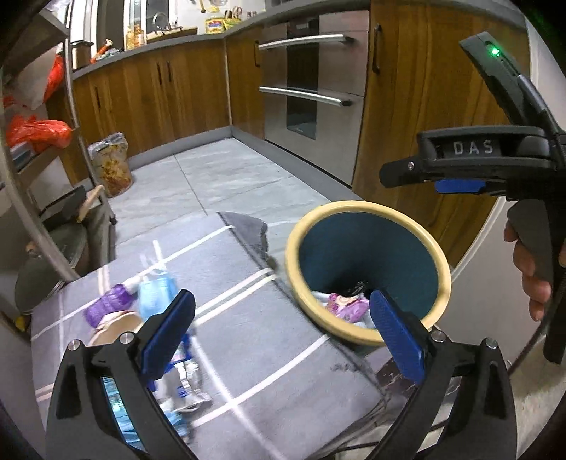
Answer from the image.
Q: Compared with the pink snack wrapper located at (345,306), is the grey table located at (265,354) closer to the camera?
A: Yes
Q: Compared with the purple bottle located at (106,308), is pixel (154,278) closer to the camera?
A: No
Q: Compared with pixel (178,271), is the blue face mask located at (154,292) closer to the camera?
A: Yes
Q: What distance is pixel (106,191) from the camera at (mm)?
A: About 897 mm
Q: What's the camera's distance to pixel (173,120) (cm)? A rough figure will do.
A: About 113 cm
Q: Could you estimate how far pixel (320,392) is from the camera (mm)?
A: About 184 mm
